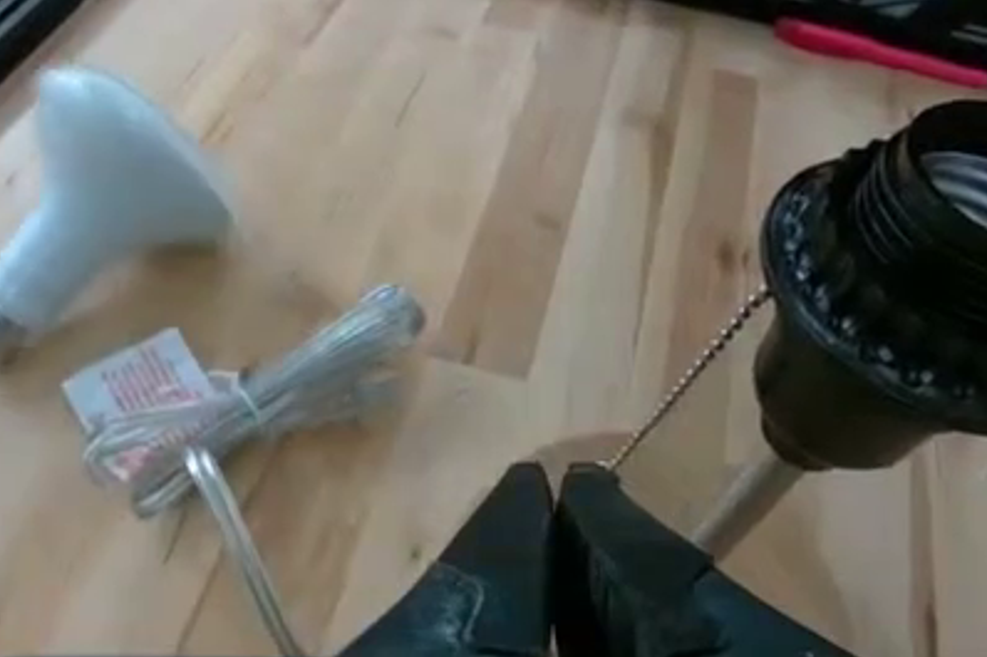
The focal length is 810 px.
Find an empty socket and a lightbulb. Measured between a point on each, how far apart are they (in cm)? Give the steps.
Empty socket: pixel (948, 246), depth ≈ 10.6 cm
Lightbulb: pixel (92, 172), depth ≈ 32.6 cm
Offset in the image plane ≈ 23.0 cm
Depth offset = 32.6 - 10.6 = 22.0 cm
Distance = √(offset in the image plane² + depth offset²) = √(23.0² + 22.0²) = 31.8 cm
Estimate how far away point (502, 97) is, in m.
0.467
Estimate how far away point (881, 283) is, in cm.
11.3
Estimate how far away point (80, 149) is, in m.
0.322
